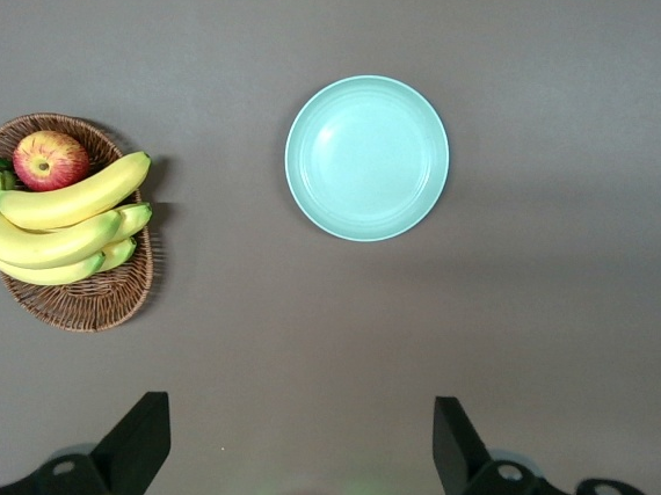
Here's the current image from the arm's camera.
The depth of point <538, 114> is 0.55 meters.
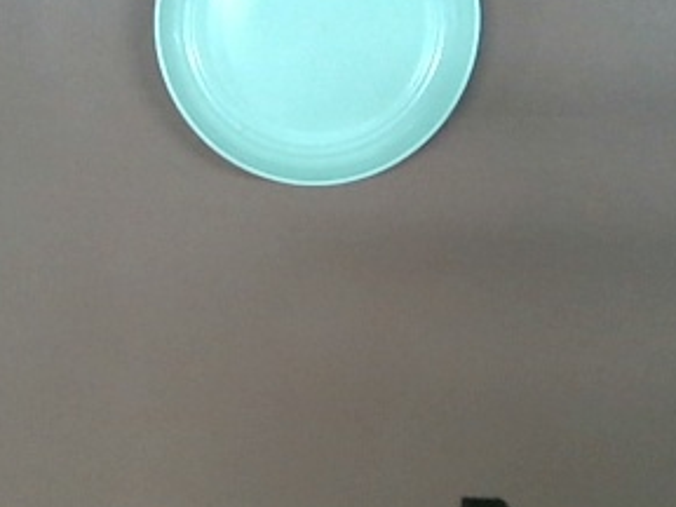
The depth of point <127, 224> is 0.60 meters.
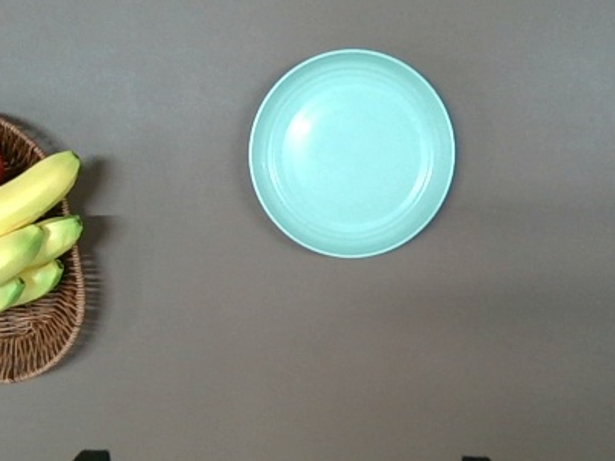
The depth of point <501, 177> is 0.60 meters.
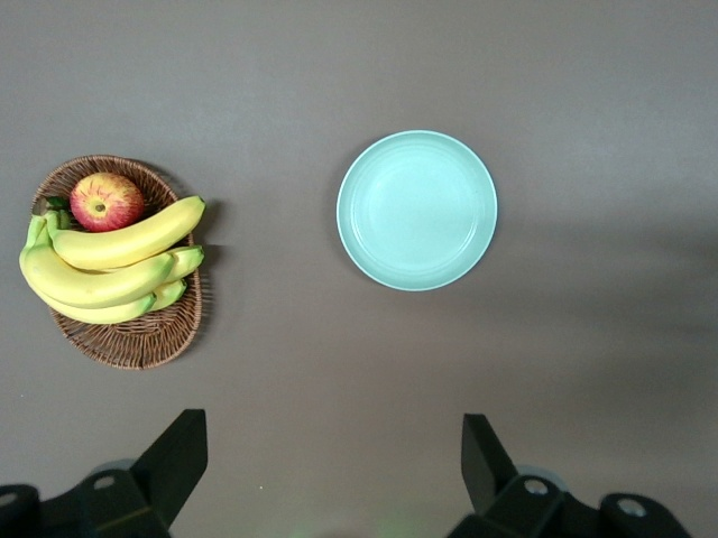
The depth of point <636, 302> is 0.58 meters.
